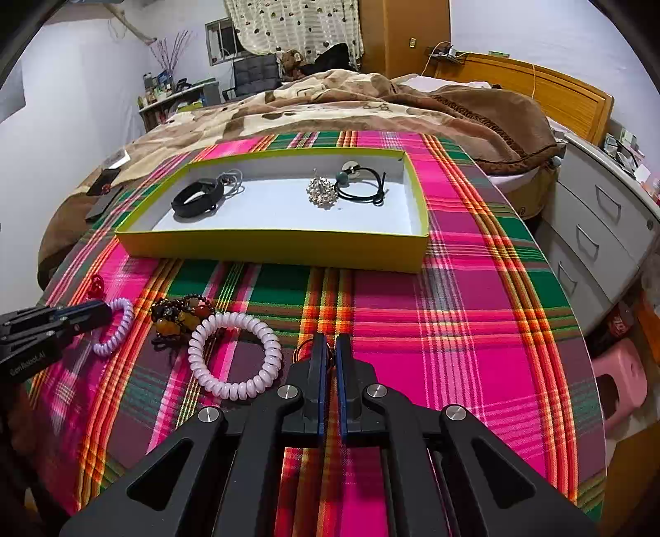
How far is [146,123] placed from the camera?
1.650 m

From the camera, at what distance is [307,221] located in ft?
0.695

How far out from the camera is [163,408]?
110 millimetres

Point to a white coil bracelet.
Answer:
(235, 355)

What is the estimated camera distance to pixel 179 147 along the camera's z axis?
643 millimetres

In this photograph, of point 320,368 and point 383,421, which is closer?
point 383,421

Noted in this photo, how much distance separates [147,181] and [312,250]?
1.329 ft

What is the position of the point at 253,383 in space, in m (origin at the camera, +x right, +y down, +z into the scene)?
(-0.038, 0.054, 0.117)

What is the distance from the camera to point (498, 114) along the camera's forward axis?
0.552m

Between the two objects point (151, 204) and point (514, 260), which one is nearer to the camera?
point (514, 260)

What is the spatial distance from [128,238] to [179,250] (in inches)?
2.58

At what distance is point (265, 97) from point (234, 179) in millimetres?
1093

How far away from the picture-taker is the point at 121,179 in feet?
1.829

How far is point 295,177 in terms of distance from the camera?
0.272 meters

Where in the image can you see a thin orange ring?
[302, 350]

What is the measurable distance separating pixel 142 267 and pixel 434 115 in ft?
3.106

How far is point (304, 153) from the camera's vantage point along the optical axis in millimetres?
260

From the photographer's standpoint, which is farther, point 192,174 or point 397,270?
point 192,174

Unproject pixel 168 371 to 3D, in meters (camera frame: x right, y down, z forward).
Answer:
(-0.098, 0.058, 0.127)
